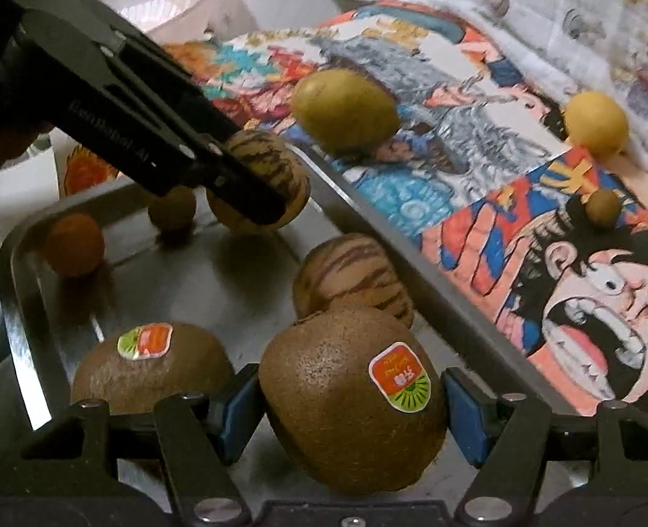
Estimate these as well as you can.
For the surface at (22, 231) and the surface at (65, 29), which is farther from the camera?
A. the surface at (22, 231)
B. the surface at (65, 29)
A.
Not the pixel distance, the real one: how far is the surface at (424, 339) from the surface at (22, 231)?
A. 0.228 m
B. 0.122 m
A.
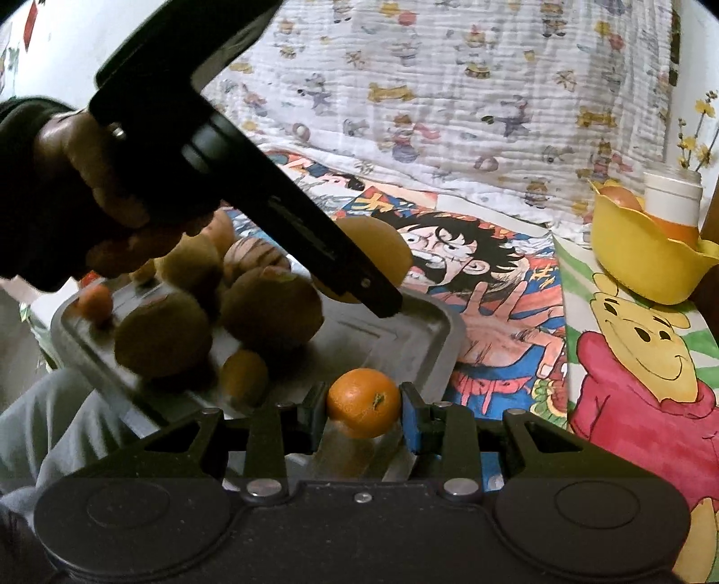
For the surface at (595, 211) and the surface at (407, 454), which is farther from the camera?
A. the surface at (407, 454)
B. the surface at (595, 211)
B.
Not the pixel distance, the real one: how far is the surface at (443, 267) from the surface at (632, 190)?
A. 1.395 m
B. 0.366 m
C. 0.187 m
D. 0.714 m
B.
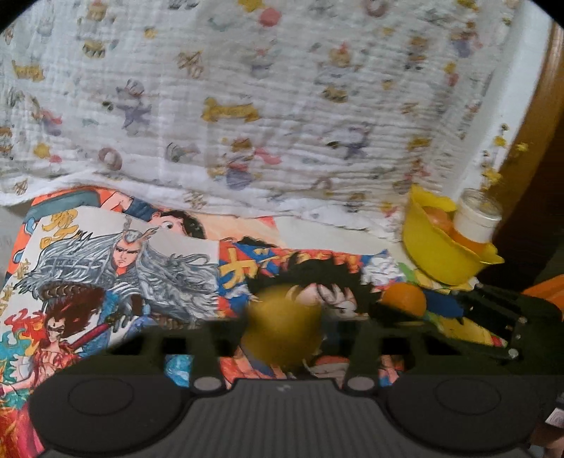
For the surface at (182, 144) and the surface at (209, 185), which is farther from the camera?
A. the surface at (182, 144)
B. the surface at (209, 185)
B.
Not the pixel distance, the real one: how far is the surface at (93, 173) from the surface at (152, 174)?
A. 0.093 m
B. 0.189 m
A.
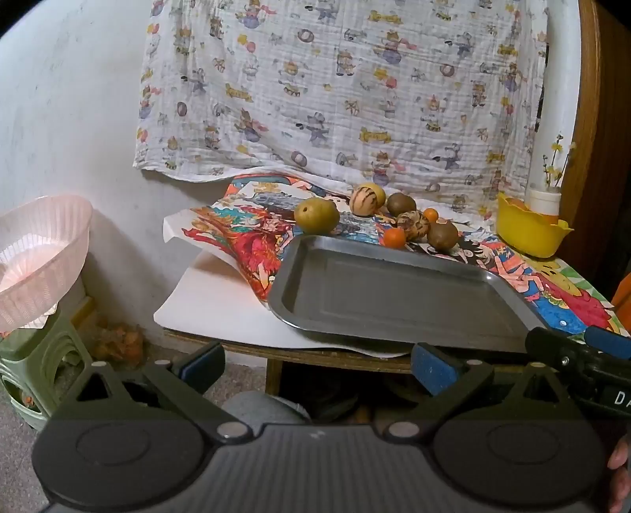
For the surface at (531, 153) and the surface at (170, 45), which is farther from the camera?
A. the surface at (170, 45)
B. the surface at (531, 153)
B.
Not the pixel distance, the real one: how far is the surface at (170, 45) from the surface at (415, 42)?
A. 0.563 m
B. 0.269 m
A.
